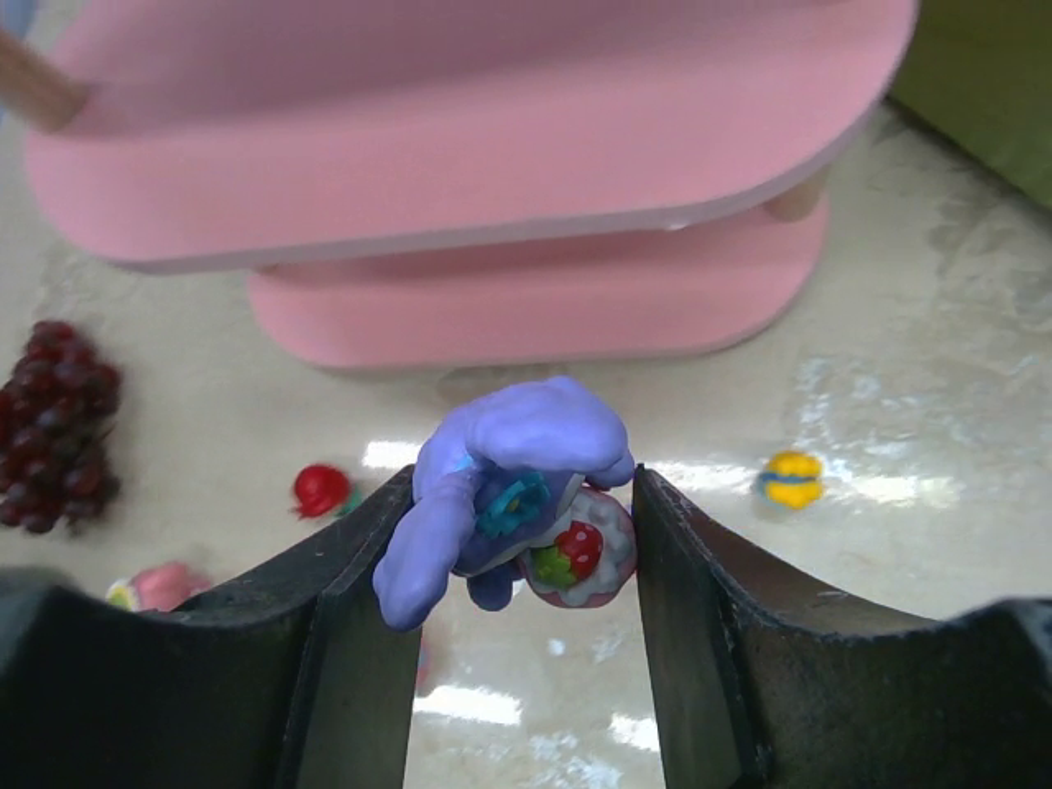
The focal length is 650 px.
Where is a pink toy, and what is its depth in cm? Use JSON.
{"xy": [161, 587], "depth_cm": 40.1}
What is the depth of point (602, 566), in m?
0.14
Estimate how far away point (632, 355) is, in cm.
39.9
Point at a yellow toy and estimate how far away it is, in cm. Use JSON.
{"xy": [786, 484], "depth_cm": 33.6}
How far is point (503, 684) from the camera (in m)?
0.39
